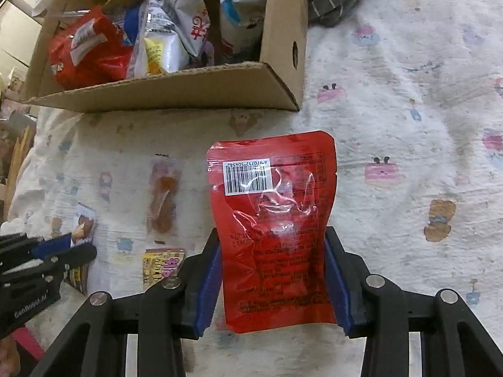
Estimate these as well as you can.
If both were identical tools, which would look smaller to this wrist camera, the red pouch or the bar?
the bar
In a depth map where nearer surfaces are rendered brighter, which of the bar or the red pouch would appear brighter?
the red pouch
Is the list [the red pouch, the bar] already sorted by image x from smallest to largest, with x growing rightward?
no
